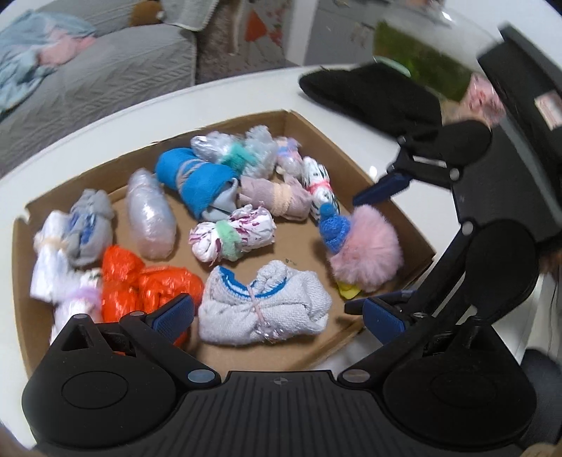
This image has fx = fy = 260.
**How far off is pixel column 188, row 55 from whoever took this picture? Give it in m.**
0.824 metres.

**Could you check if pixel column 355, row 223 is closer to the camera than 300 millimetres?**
Yep.

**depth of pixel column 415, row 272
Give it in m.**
0.199 metres.

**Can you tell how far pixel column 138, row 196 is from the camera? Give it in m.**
0.191 metres.

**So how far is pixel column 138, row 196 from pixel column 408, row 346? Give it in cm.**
20.8 centimetres.

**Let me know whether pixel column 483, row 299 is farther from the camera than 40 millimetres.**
Yep.

